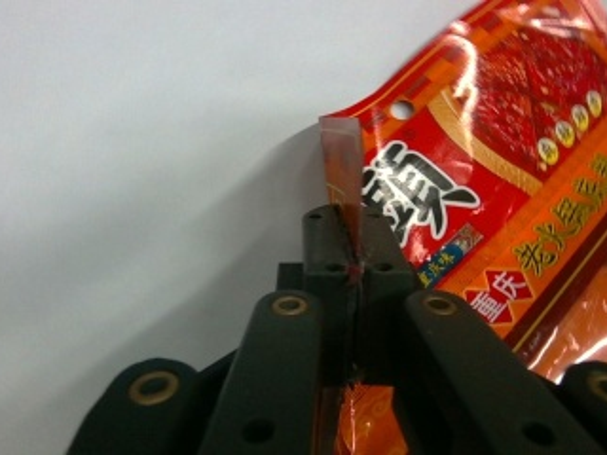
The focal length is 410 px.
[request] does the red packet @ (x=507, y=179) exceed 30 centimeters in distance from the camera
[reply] No.
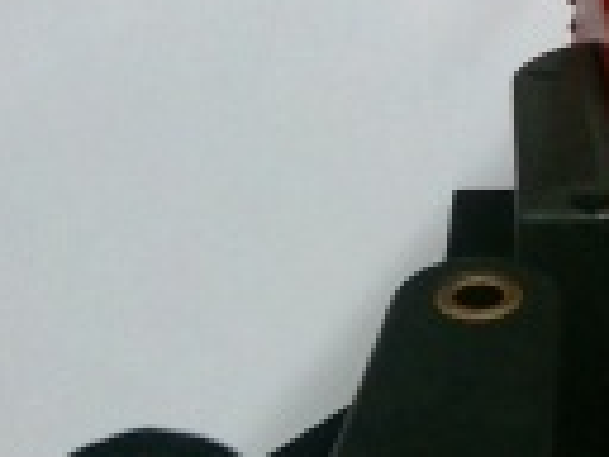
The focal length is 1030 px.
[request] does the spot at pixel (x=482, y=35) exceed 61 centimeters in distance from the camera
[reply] No.
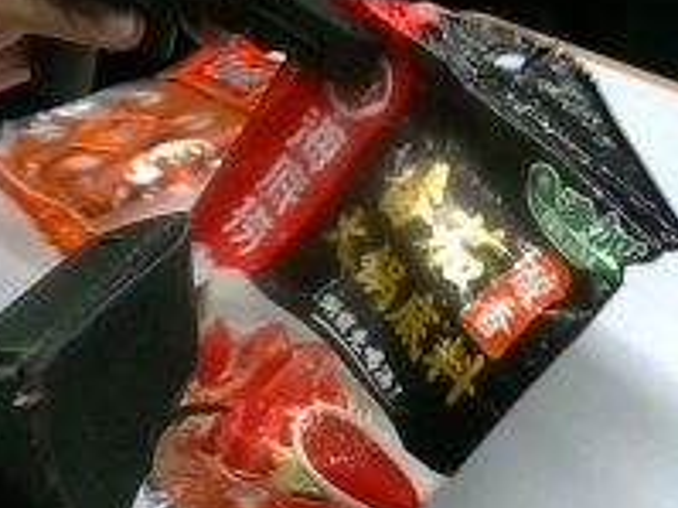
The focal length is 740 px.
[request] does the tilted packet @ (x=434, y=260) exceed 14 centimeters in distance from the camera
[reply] Yes.
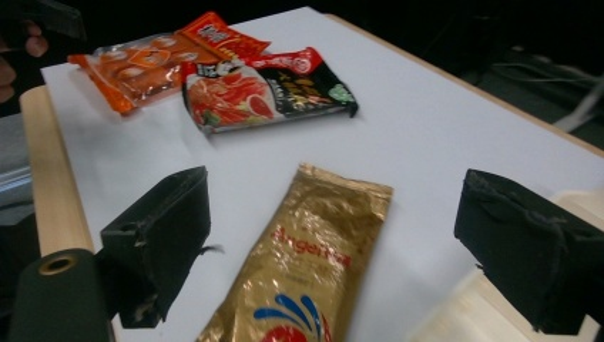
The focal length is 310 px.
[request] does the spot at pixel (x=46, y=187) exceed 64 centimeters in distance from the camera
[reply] No.
